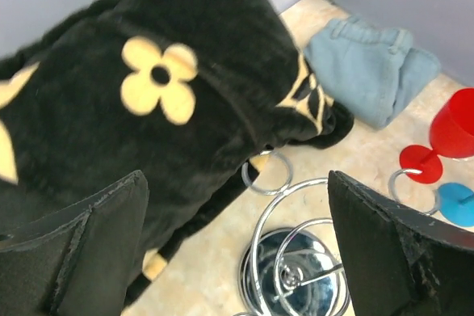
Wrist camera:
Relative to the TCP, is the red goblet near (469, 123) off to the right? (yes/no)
yes
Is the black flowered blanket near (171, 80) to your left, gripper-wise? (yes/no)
yes
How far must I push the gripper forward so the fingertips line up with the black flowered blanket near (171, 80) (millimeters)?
204
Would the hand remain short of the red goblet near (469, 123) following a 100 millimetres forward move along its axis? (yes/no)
yes
